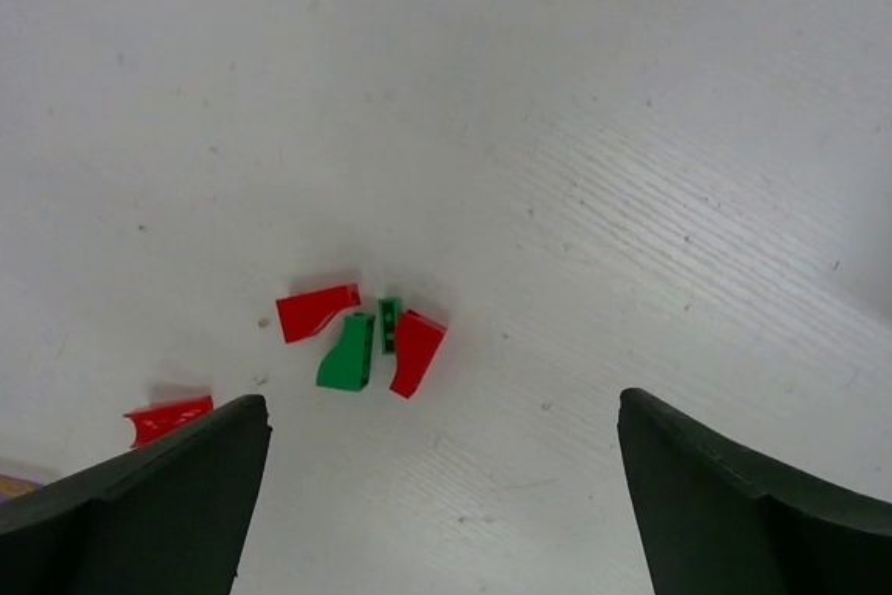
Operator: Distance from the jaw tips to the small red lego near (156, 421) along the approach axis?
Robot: The approach depth from the fingertips to the small red lego near (156, 421) is about 6.1cm.
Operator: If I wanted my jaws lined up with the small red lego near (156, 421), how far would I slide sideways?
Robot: The off-center distance of the small red lego near (156, 421) from the gripper centerline is 13.2cm to the left.
